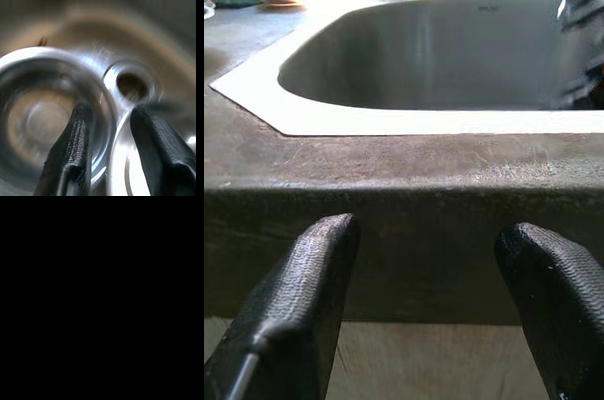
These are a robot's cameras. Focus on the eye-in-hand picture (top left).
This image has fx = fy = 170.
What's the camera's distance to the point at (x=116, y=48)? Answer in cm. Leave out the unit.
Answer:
30.5
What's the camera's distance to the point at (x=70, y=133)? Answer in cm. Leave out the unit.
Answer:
6.6
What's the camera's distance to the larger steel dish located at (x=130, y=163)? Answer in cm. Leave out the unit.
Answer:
20.9
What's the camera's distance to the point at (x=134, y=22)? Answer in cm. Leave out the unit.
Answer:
31.3
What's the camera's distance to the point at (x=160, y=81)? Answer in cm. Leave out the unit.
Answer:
29.7
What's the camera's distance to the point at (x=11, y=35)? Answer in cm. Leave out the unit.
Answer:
23.9
